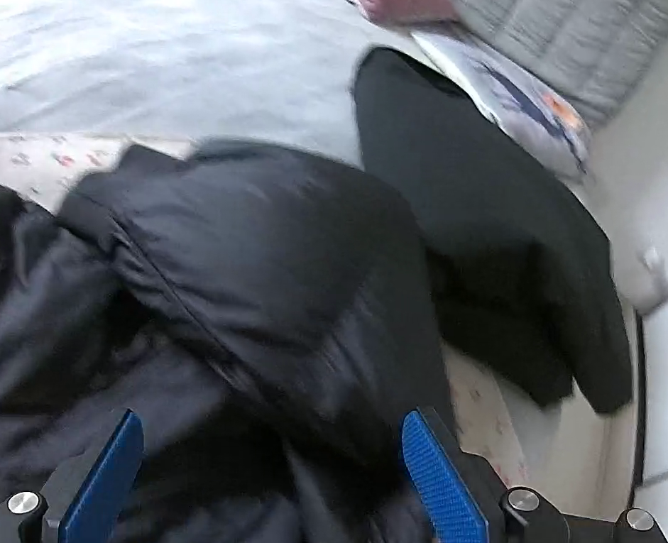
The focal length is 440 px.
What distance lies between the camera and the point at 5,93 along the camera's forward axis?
0.885 feet

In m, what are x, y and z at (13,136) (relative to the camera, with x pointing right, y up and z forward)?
(-0.238, 0.108, 0.254)

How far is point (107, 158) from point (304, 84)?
0.782 ft

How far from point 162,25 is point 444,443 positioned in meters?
0.493

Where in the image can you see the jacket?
(245, 255)

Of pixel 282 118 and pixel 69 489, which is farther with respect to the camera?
pixel 282 118

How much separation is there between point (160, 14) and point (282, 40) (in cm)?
15.0

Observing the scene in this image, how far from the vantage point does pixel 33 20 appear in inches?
13.02

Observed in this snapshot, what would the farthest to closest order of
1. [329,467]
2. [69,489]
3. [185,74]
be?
1. [185,74]
2. [329,467]
3. [69,489]

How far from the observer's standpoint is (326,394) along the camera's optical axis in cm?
17.9

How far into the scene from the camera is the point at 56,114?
285 mm

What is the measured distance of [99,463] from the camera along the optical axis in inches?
2.94

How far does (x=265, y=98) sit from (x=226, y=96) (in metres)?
0.041

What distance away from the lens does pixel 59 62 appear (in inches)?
12.39

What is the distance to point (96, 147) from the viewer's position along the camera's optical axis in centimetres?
28.2

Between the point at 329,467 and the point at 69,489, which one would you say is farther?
the point at 329,467

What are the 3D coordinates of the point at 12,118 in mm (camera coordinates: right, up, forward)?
(-250, 128, 262)

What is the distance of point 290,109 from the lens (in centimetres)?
40.5
